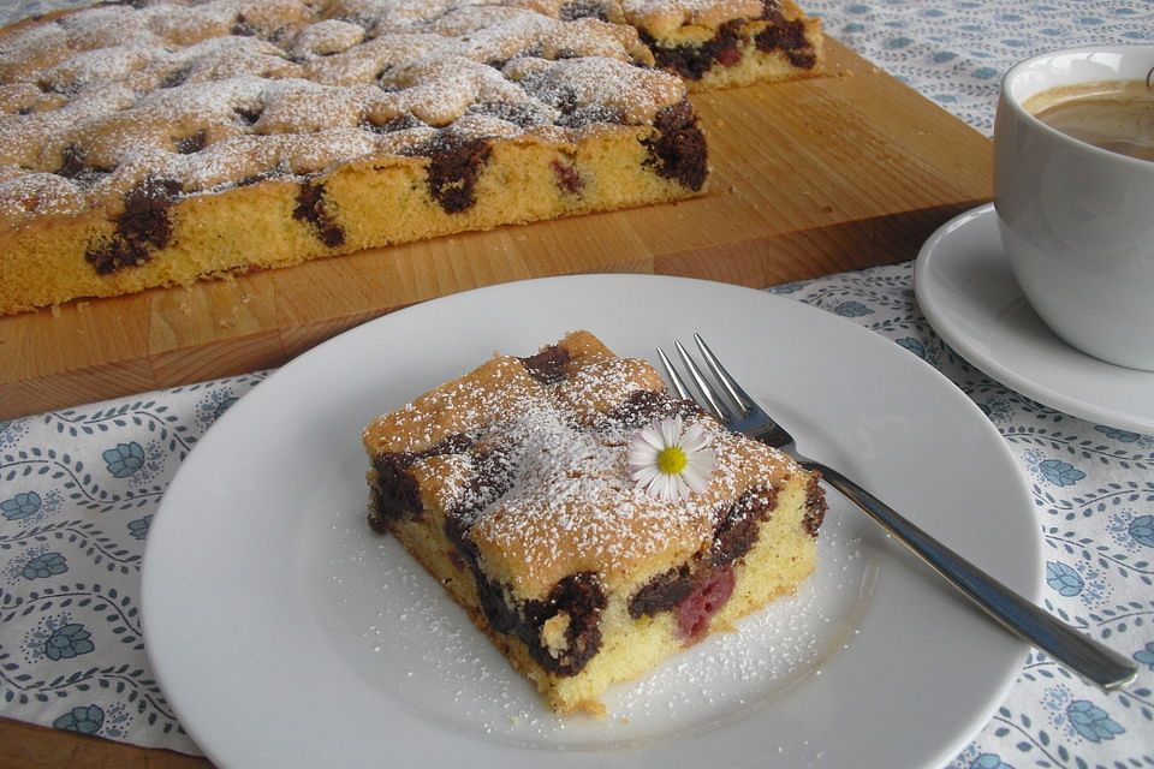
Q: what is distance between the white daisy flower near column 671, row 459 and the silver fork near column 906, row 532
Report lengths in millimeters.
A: 55
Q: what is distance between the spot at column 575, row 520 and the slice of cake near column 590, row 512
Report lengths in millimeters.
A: 4
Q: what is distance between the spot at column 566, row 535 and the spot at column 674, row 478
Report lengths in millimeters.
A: 28
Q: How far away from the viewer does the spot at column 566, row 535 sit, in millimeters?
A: 312
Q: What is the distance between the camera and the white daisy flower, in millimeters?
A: 323
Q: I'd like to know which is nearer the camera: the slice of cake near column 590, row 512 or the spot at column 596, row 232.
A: slice of cake near column 590, row 512
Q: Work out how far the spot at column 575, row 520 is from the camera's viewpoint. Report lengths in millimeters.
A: 314
